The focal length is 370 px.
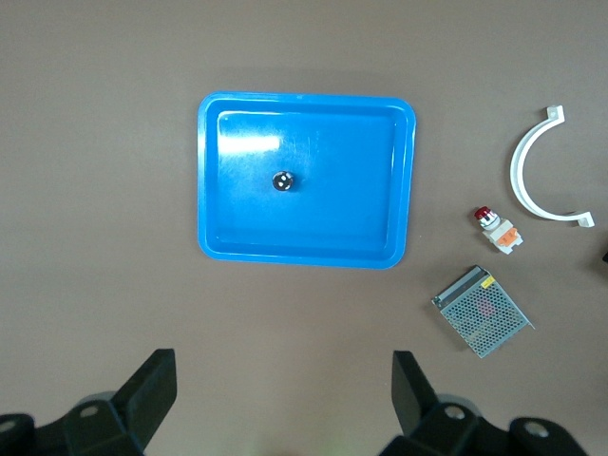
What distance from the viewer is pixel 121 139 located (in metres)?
0.601

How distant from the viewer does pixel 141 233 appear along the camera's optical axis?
62.5 cm

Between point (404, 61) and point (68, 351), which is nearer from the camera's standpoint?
point (404, 61)

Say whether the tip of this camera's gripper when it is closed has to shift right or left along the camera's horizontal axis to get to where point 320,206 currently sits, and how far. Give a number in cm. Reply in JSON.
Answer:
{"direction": "right", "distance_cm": 3.3}

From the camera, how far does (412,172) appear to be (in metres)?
0.591

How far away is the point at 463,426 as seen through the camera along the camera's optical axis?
0.098m

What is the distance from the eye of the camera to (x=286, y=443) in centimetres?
67.8

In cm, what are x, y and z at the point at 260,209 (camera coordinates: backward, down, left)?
(-61.0, -3.7, 7.6)

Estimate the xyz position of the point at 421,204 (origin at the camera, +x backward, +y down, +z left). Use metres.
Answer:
(-0.600, -0.045, -0.186)

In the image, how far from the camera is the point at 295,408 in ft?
2.187

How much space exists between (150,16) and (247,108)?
0.207 m

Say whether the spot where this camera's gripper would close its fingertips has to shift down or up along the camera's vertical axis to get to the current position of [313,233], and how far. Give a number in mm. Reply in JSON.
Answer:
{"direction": "up", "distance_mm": 60}

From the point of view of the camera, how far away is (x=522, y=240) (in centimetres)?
58.1

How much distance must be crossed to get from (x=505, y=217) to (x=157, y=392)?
605mm

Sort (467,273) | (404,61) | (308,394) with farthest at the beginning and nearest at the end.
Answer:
(308,394), (467,273), (404,61)

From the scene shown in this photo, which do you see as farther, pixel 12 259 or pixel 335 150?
pixel 12 259

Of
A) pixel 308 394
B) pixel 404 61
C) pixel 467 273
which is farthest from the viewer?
pixel 308 394

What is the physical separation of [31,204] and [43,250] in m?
0.080

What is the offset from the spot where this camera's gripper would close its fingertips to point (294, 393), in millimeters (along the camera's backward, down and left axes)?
(-497, 229, 13)

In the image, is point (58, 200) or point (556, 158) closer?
point (556, 158)

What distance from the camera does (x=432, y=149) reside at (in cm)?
58.5

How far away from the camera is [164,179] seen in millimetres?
609

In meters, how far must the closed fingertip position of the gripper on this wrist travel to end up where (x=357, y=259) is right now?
0.438

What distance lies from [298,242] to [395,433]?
0.395 metres

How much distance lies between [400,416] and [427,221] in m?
0.502

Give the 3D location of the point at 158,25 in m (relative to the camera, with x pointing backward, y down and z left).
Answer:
(-0.570, -0.324, 0.233)

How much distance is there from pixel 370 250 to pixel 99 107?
0.500 metres
